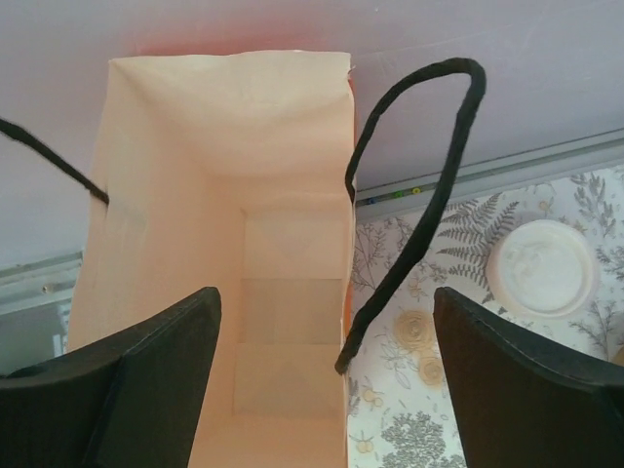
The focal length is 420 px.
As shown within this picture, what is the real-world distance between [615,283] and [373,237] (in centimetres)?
24.8

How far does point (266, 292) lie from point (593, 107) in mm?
358

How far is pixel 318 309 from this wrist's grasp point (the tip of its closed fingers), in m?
0.28

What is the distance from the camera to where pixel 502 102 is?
0.33 m

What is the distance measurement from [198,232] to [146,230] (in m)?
0.08

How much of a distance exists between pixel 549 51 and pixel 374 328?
0.913 ft

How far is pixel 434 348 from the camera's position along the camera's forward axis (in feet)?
1.34

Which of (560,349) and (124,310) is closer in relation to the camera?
(560,349)

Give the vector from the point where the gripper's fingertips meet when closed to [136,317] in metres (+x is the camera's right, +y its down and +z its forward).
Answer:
(-0.097, 0.023, 0.072)

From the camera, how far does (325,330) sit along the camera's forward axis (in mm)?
420

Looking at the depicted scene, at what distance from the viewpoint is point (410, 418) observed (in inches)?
15.61

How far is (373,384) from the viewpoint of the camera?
40.7 centimetres

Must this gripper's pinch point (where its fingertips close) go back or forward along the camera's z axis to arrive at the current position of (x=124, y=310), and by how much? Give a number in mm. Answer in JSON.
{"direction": "forward", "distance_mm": 60}

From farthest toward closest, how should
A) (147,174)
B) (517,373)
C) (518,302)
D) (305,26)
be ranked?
(518,302) → (147,174) → (305,26) → (517,373)

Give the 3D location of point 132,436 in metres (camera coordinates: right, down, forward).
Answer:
(-0.036, 0.040, 0.085)

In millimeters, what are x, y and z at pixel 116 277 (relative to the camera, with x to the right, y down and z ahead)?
(-91, 20, 200)

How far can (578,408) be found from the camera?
0.196 feet

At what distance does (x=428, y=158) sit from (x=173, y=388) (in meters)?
0.35

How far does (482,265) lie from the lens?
0.42 m

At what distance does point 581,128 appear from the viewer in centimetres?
41.1

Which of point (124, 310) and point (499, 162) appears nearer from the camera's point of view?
point (124, 310)

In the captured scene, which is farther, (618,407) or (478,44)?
(478,44)

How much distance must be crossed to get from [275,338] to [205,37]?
298mm

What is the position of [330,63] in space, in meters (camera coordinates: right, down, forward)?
(0.009, -0.082, 0.202)

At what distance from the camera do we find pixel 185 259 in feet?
0.94

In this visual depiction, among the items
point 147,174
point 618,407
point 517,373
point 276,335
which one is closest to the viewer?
point 618,407

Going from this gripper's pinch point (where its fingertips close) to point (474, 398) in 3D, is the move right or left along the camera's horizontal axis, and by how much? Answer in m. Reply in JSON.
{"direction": "right", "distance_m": 0.036}
